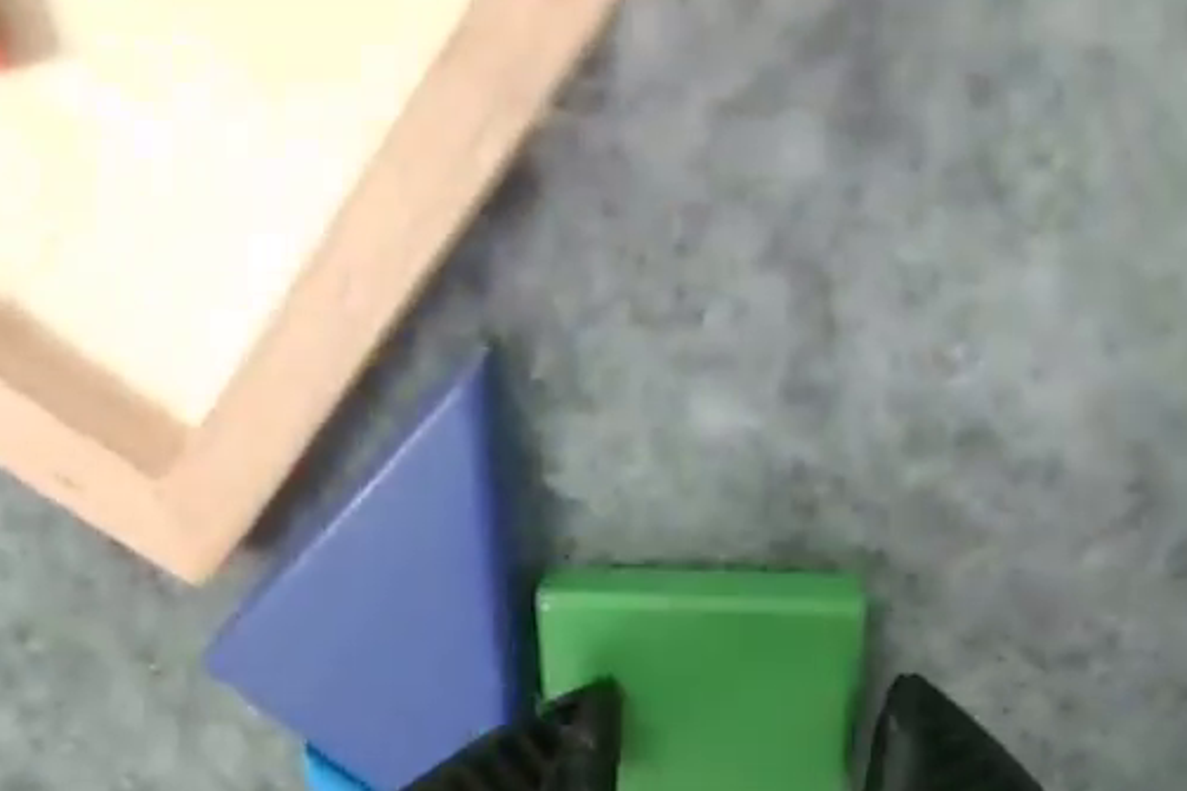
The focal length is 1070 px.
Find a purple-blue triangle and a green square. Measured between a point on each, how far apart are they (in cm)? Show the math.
Purple-blue triangle: at (376, 643), depth ≈ 11.3 cm
Green square: at (735, 664), depth ≈ 11.2 cm
Offset across the image ≈ 3.8 cm
Depth offset = 11.3 - 11.2 = 0.1 cm
Total distance = sqrt(offset across the image^2 + depth offset^2) = sqrt(3.8^2 + 0.1^2) = 3.8 cm
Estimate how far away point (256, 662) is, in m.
0.115
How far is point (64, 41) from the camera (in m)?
0.092
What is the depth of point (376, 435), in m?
0.111
